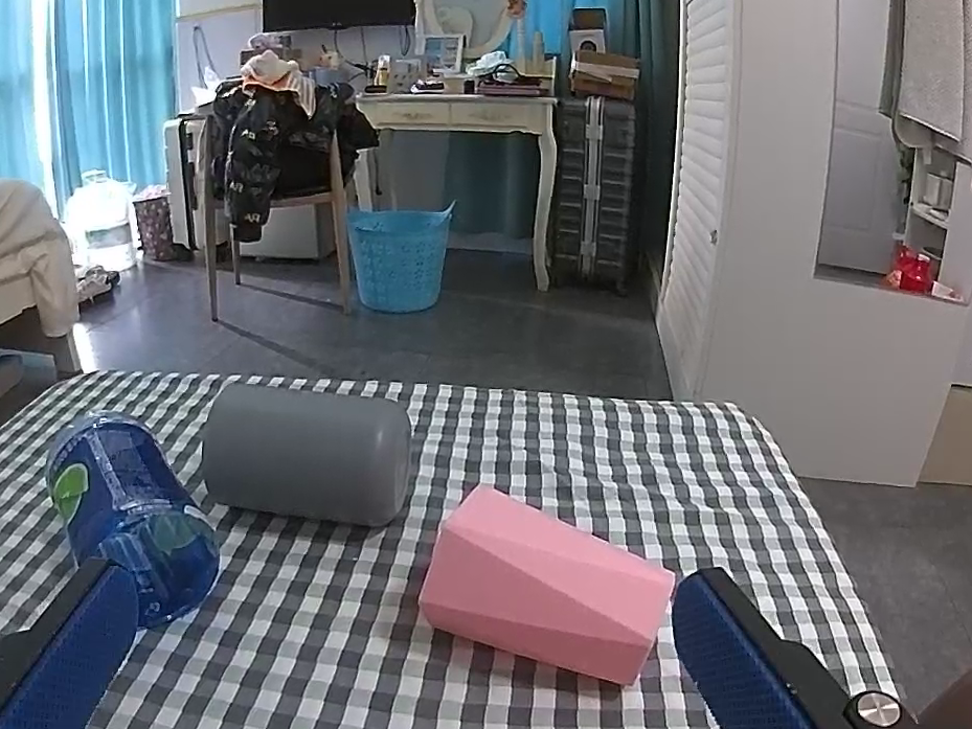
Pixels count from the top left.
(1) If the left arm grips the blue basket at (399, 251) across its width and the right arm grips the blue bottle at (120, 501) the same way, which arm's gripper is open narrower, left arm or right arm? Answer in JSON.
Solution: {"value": "right arm"}
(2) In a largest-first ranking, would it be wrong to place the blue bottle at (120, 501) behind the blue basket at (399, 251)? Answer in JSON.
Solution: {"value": "no"}
